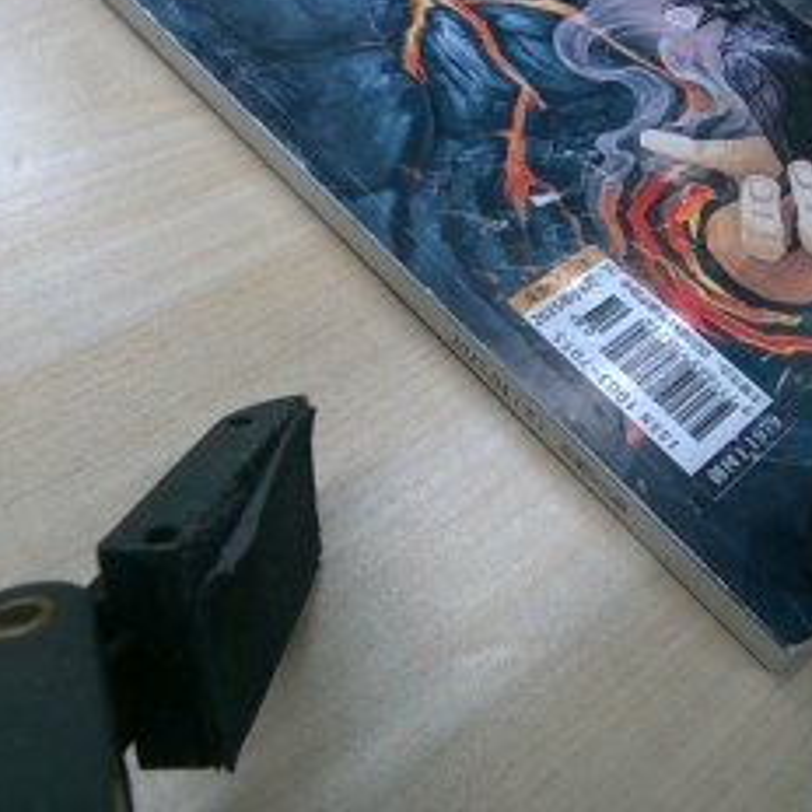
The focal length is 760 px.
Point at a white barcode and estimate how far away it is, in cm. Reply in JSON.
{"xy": [656, 383], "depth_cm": 11.6}
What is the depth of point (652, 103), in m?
0.15
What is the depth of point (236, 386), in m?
0.12
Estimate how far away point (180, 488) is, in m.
0.07
